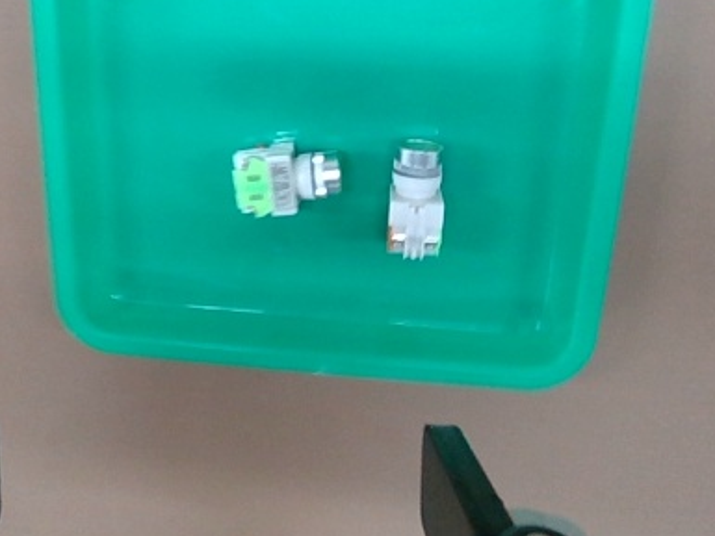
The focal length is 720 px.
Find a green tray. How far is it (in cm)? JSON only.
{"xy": [192, 45], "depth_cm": 43.6}
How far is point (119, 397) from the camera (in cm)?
53.4
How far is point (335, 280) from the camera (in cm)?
47.3
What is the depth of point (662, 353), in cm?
45.8
